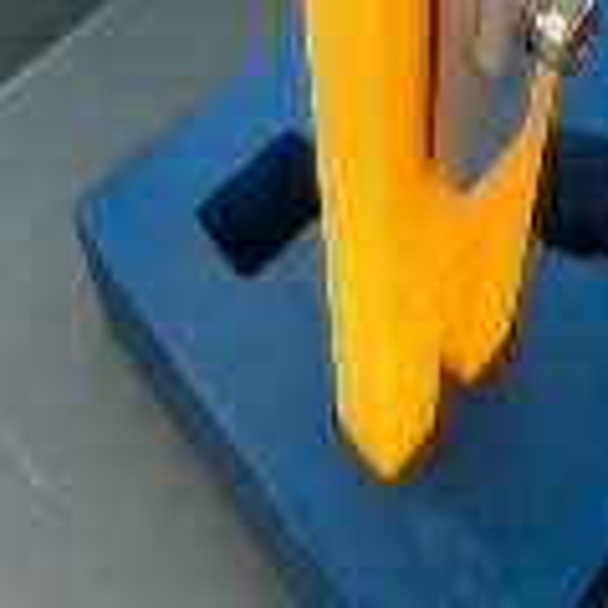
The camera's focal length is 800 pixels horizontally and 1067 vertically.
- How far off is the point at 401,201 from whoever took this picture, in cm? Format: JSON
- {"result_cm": 14.8}
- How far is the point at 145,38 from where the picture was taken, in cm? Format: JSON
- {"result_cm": 36.5}
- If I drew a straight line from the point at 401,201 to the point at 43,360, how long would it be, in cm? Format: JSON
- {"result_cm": 18.4}
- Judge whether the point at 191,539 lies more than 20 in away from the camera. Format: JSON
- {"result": false}
